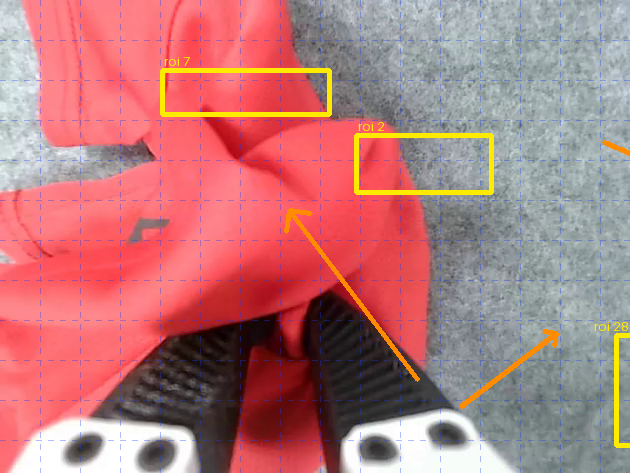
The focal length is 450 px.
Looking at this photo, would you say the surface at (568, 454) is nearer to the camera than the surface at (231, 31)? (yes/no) no
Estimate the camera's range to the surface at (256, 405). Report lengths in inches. about 4.9 in
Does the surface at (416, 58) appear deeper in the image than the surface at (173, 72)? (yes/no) yes
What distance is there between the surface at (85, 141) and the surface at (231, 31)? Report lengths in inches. about 2.3 in
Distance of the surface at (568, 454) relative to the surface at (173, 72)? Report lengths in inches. about 6.7 in
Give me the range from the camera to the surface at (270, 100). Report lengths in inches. about 4.8 in
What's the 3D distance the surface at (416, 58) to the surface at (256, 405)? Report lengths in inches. about 4.7 in
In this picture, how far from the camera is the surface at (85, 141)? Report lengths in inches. about 5.4 in
